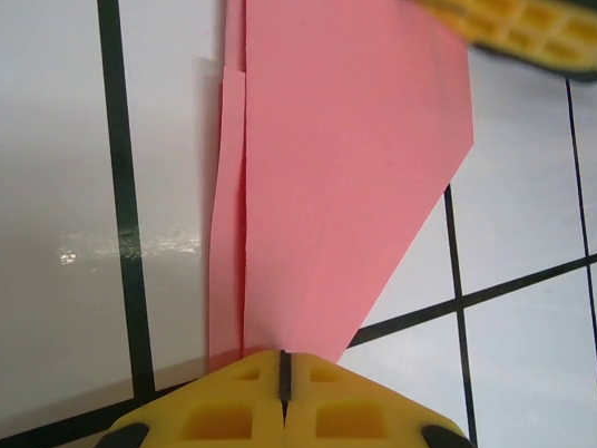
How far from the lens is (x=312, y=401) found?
71mm

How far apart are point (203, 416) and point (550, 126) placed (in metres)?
0.183

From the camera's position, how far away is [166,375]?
83 millimetres

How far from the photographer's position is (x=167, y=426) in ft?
0.206

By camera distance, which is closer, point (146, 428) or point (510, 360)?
point (146, 428)

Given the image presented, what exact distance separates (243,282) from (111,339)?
28mm

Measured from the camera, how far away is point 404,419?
6.6cm

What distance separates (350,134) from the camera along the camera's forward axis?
116 mm

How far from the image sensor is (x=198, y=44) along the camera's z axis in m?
0.091

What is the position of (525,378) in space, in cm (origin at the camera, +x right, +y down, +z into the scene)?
(8.2, 5.6, 16.3)

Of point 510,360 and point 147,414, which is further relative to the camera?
point 510,360

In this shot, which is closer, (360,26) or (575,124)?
(360,26)

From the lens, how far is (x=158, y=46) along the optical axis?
85mm

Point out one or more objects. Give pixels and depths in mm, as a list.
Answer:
- paper (336, 146): 113 mm

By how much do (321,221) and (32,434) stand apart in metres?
0.071

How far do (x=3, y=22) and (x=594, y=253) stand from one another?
0.234m

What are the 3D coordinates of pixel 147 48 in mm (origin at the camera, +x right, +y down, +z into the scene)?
(-30, -34, 84)

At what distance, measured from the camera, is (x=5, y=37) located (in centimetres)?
6.9
